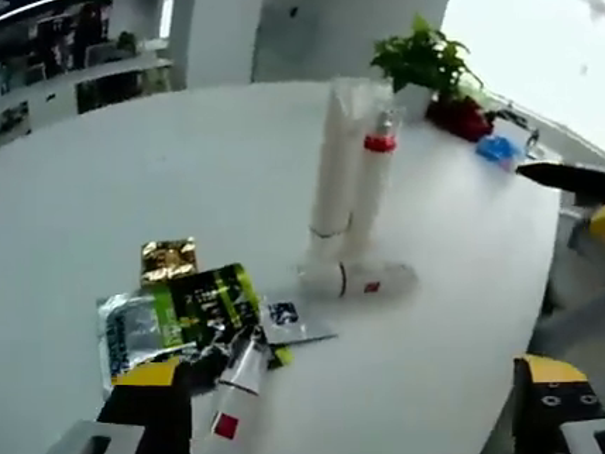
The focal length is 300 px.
Seen from the camera, the spot at column 320, row 79 lies at a depth of one hundred eleven inches.
The depth of the spot at column 99, row 278 is ten inches.
Between the spot at column 481, row 247 and the spot at column 495, row 395, the distance is nine inches.
The extra depth of the spot at column 446, row 189 over the spot at column 354, row 168 is nine inches.
Between the spot at column 388, row 71 and the spot at column 495, row 395, the object deeper in the scene is the spot at column 388, row 71.
The z-distance from the camera to the spot at column 481, row 247 is fifteen inches.
The 3D distance between the spot at column 446, row 189 and the spot at column 388, row 71 comes to twenty-three inches.
